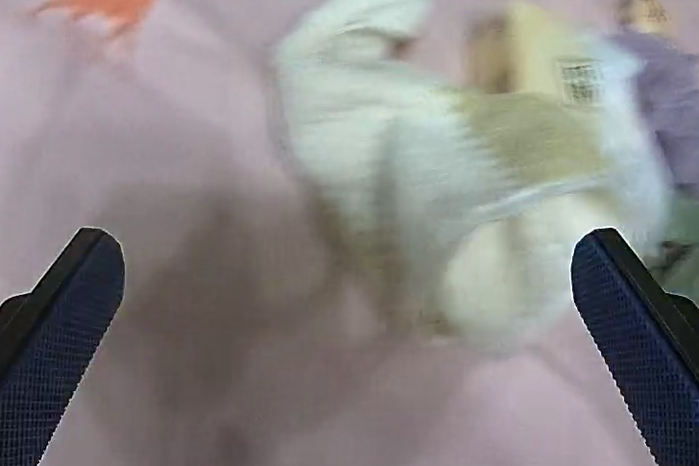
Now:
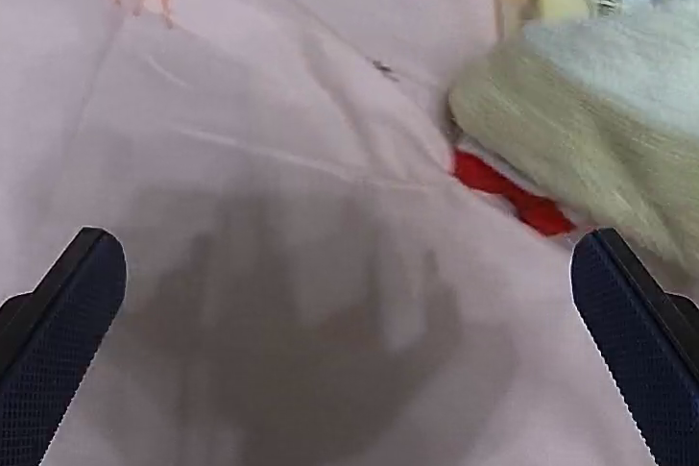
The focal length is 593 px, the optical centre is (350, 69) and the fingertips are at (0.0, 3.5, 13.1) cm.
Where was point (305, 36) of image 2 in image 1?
[270, 92]
